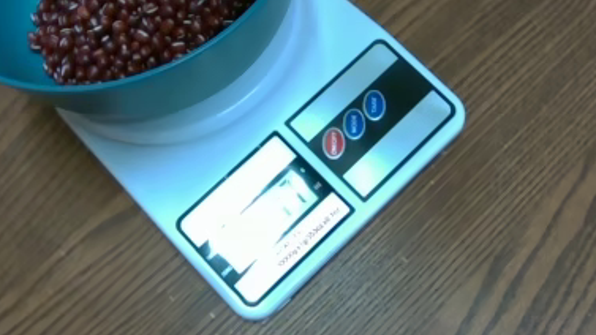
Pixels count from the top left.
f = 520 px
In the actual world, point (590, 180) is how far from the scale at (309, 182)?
about 14.1 cm
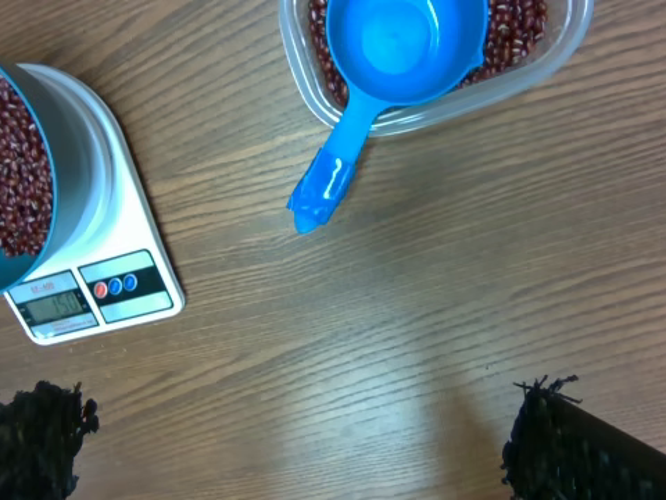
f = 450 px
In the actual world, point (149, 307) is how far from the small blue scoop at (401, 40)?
about 27.6 cm
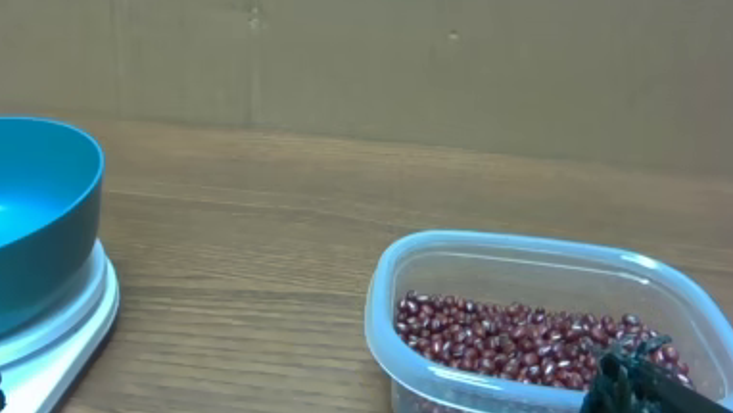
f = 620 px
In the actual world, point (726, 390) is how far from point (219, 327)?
about 25.2 cm
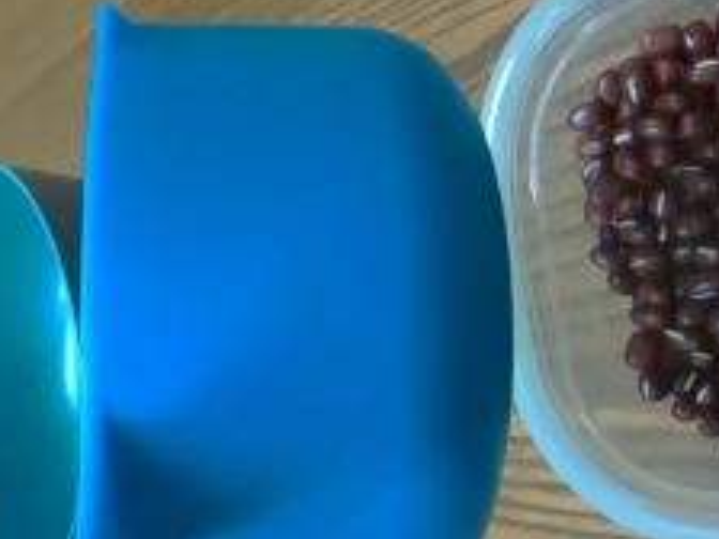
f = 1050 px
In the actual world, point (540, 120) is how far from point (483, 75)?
about 10.3 cm
